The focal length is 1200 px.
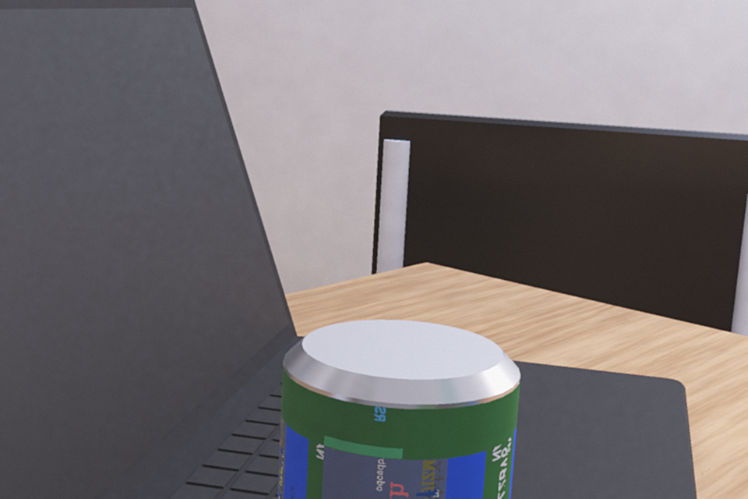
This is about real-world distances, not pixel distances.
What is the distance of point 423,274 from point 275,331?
0.896 ft

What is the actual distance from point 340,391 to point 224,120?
44.7 centimetres

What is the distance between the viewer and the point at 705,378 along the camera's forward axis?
0.70 metres

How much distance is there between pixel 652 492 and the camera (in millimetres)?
505

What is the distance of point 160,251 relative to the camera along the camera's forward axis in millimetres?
555

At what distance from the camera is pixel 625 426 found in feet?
1.91

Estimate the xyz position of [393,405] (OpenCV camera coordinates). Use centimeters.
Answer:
(0.4, 3.2, 24.4)

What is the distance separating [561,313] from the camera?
0.83 meters

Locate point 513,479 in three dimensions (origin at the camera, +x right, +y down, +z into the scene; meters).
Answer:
(0.059, 0.098, 0.510)

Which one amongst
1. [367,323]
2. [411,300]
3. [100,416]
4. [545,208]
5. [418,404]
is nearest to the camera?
[418,404]

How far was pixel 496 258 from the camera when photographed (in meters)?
1.29

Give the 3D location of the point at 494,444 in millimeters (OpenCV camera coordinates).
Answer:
(26, 41, 256)

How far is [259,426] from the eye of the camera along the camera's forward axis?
554 mm

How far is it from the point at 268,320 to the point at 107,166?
0.17 metres

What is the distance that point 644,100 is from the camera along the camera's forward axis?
7.418 ft

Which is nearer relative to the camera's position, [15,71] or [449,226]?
[15,71]

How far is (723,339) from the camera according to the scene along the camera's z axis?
789 mm

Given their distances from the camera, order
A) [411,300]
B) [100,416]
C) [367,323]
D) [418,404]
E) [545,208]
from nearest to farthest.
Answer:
1. [418,404]
2. [367,323]
3. [100,416]
4. [411,300]
5. [545,208]

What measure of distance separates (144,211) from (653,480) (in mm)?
256

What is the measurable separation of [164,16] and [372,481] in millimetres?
431

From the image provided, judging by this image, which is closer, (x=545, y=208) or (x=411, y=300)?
(x=411, y=300)
